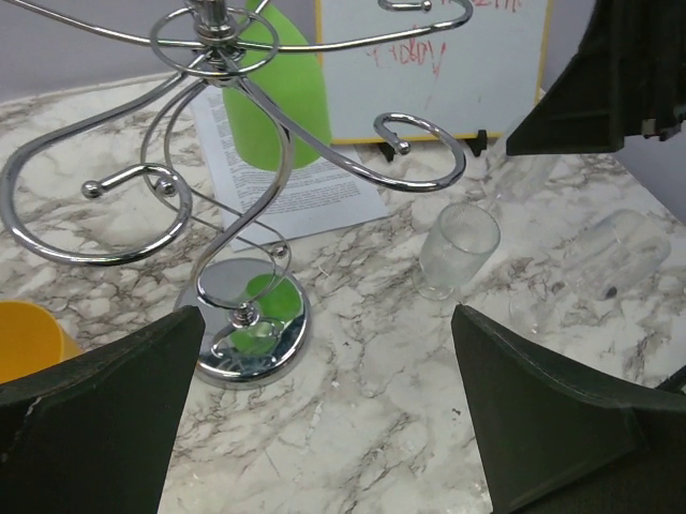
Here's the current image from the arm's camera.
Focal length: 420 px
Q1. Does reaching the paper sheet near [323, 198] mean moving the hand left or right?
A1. Left.

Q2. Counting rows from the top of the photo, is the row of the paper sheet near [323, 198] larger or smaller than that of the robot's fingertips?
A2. Smaller.

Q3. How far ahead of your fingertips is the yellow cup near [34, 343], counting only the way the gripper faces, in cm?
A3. 6.4 cm.

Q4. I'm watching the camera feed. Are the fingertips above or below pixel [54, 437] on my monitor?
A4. Above.

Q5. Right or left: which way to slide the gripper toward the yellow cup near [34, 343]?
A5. Left.

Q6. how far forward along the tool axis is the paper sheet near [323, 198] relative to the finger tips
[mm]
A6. 345 mm.

